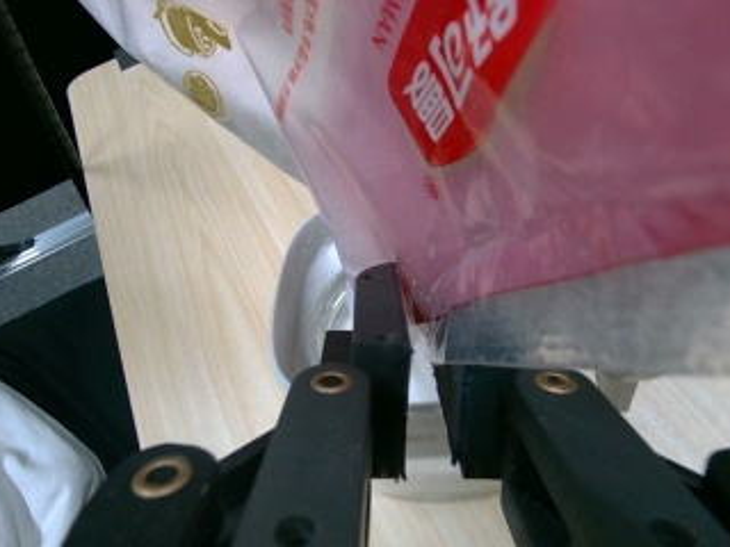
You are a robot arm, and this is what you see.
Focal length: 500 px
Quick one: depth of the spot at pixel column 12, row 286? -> Around 1283 millimetres
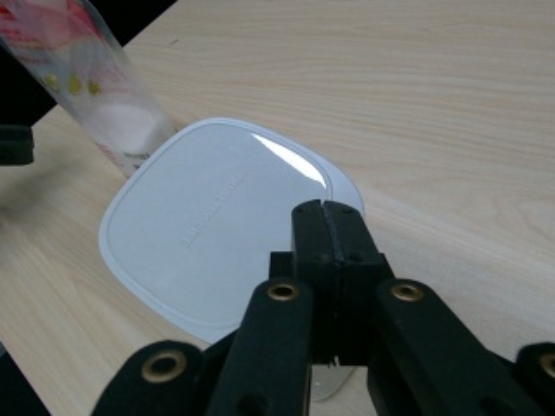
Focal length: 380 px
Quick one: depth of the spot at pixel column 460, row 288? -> Around 204 millimetres
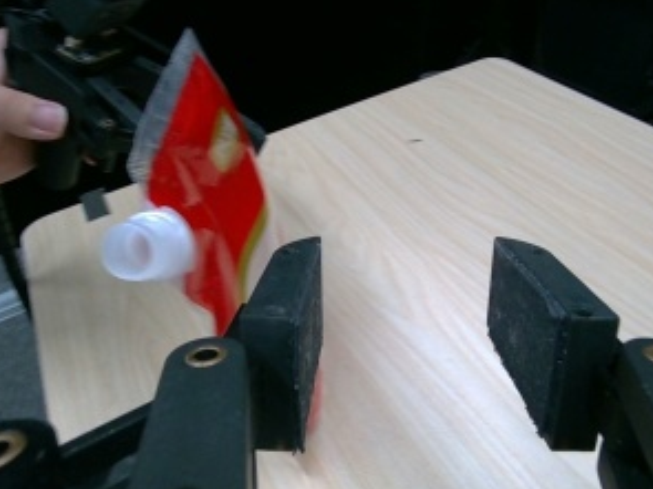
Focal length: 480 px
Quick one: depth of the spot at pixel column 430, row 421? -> Around 286 millimetres
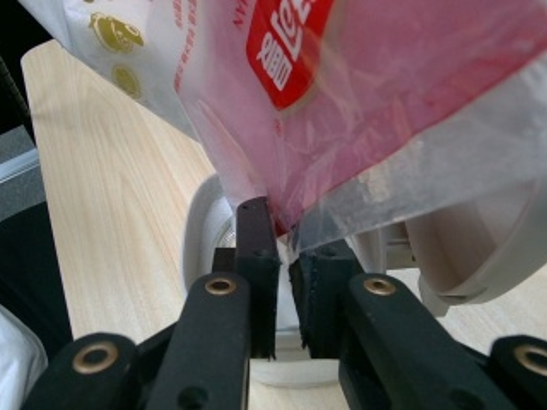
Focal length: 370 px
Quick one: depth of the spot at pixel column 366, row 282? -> Around 76 millimetres
